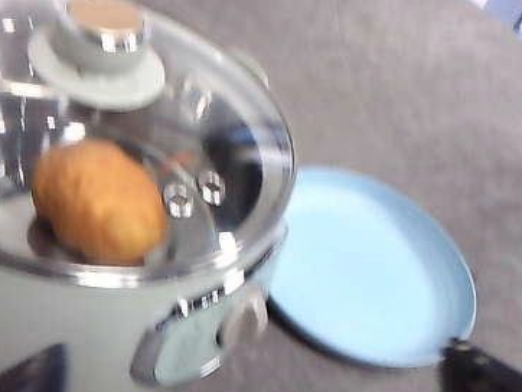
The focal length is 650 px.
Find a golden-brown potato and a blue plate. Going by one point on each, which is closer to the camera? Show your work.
Golden-brown potato: at (100, 201), depth ≈ 36.9 cm
Blue plate: at (372, 280), depth ≈ 53.8 cm
Depths: 36.9 < 53.8
Answer: golden-brown potato
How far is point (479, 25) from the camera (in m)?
1.001
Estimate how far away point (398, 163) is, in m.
0.677
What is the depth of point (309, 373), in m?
0.460
